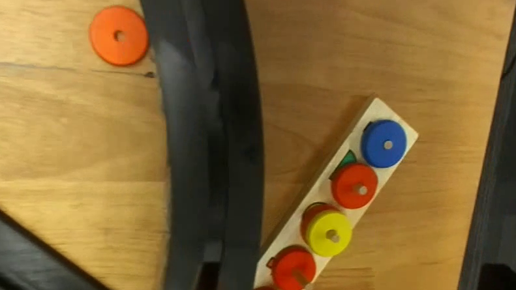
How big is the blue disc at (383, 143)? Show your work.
Physical size ≈ 3.7 cm
Opposite edges: (383, 120), (383, 167)
Size in pixels = 167 − 120 = 47 px
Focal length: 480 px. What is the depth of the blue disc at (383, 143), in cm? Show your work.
Distance = focal length × physical size / size in pixels = 480 × 3.7 / 47 = 37.8 cm
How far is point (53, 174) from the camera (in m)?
0.333
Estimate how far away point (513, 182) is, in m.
1.603
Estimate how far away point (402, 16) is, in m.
0.373
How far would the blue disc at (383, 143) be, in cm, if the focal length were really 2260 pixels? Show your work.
Distance = focal length × physical size / size in pixels = 2260 × 3.7 / 47 = 177.9 cm
